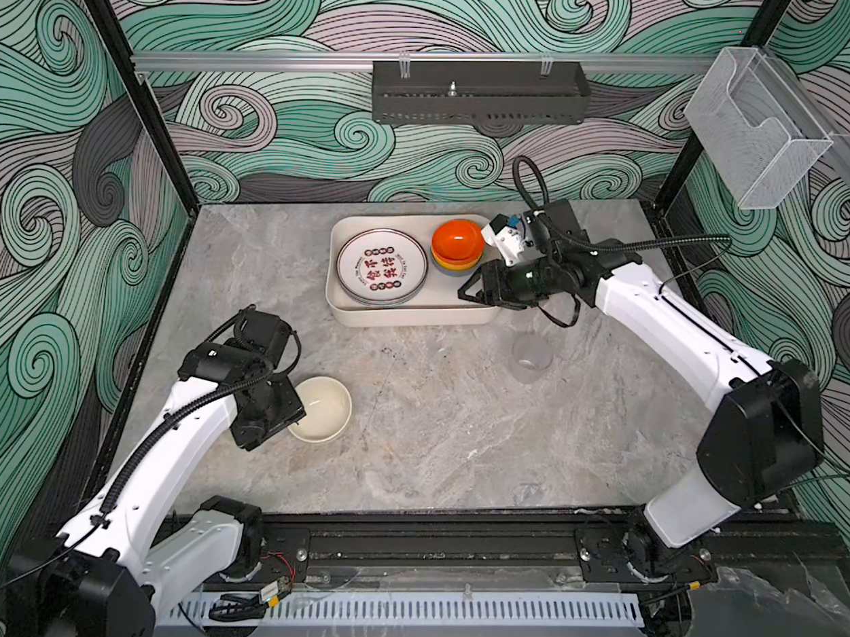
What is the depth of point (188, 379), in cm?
53.5
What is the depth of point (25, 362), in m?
0.737
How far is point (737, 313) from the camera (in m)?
1.018
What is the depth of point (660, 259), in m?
1.146
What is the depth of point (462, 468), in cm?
84.0
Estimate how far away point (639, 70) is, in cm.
101.6
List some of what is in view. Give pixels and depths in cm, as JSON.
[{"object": "white slotted cable duct", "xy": [454, 608], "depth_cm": 71.0}, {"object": "clear plastic cup", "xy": [530, 360], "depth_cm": 96.5}, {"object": "black base rail", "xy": [499, 551], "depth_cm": 75.5}]
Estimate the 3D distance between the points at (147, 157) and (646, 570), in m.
1.176
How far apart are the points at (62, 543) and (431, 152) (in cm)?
97.1
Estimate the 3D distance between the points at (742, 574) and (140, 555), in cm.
81.7
